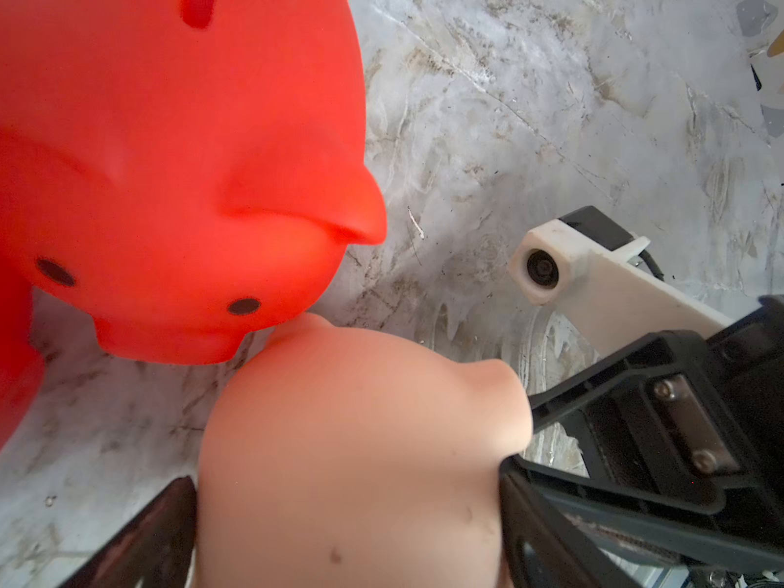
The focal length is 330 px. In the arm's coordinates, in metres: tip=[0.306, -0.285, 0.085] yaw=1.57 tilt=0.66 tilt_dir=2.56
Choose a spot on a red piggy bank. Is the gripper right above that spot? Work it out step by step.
Red piggy bank: at (158, 131)
Going straight down, the gripper lands at: (350, 492)
Offset right in the image ~ -0.048 m
Offset up in the image ~ 0.077 m
Image right, in the arm's axes = (cos(yaw), sin(yaw)) = (cos(1.57), sin(1.57)) = (0.001, 1.000)
Image up, in the arm's axes = (-sin(yaw), cos(yaw)) = (-1.000, 0.001)
Move = offset right * image right + offset up * image up = -0.048 * (0.001, 1.000) + 0.077 * (-1.000, 0.001) = (-0.077, -0.048) m
Target = tip + move = (0.306, -0.285) + (-0.077, -0.048) = (0.229, -0.333) m
Length of the move = sqrt((-0.077)**2 + (-0.048)**2) = 0.091 m
Lined up (within 0.02 m)? 0.091 >= 0.02, so no
